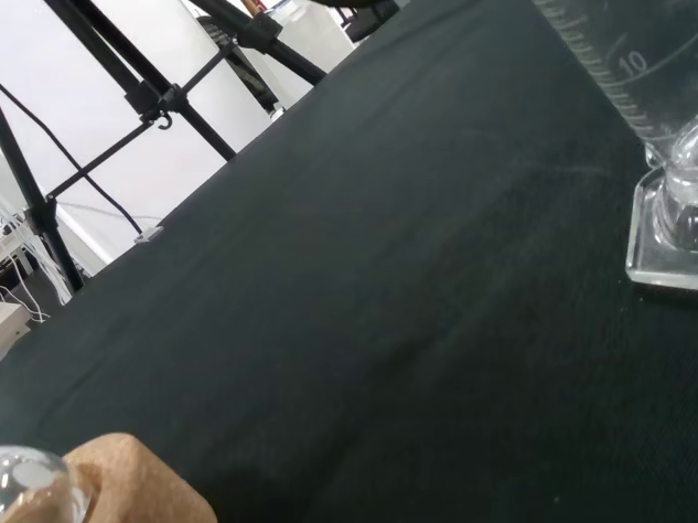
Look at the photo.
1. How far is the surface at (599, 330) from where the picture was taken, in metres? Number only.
0.147
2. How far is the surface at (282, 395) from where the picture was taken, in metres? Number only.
0.214
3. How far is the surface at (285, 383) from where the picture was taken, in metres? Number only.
0.219
